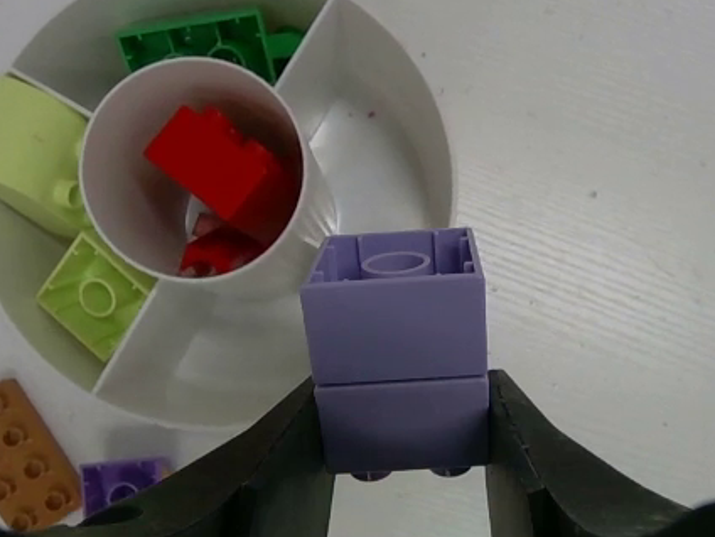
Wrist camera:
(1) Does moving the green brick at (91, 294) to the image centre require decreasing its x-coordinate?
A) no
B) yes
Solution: A)
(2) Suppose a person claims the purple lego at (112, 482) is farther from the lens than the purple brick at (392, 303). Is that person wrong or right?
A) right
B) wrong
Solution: A)
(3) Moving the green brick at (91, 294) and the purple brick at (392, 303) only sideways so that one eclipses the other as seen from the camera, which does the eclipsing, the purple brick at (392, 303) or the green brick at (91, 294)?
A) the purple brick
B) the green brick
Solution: A)
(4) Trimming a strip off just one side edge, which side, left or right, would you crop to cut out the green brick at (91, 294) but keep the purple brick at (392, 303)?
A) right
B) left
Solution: B)
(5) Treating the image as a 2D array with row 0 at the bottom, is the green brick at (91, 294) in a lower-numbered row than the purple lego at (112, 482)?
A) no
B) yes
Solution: A)
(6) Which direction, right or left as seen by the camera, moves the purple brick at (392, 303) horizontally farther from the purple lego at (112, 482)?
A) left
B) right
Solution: B)
